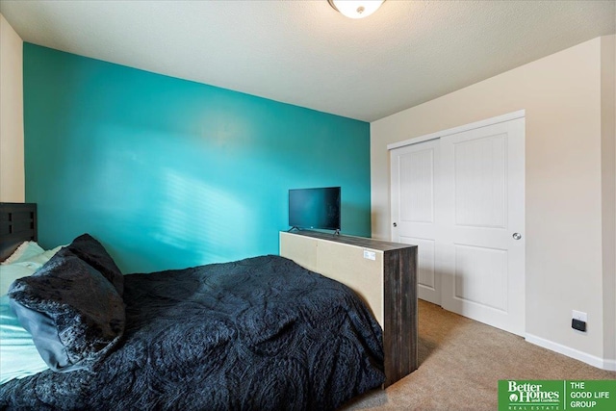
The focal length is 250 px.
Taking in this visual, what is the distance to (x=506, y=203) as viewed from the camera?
7.66ft

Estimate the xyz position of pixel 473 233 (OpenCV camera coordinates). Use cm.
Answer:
(174, 29, 258)

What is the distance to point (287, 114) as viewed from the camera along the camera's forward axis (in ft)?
9.84

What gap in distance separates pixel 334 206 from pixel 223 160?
1.27 meters

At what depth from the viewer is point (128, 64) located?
2143mm

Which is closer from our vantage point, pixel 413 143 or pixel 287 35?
pixel 287 35

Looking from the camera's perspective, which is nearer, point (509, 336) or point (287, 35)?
point (287, 35)

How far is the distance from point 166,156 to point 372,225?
2.82m

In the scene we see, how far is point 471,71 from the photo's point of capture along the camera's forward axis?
2.29m

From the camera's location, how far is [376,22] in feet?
5.40

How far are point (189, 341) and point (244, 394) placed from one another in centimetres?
38

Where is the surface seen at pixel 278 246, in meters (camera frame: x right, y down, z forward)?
(-0.35, 0.49, 2.92)

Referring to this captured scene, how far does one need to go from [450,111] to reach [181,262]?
3268 millimetres

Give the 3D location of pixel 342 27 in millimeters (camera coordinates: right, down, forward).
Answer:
(235, -1224, 1685)

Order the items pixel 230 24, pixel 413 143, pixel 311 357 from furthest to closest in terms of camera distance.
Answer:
pixel 413 143 > pixel 230 24 > pixel 311 357

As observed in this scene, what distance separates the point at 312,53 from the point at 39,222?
252cm

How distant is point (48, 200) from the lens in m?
1.93

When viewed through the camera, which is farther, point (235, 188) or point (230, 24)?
point (235, 188)

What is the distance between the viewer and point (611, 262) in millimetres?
1780

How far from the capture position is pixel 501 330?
2355 mm

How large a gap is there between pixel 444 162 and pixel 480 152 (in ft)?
1.24

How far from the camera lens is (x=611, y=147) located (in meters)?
1.77

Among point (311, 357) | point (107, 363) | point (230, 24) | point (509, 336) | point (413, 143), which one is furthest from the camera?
point (413, 143)
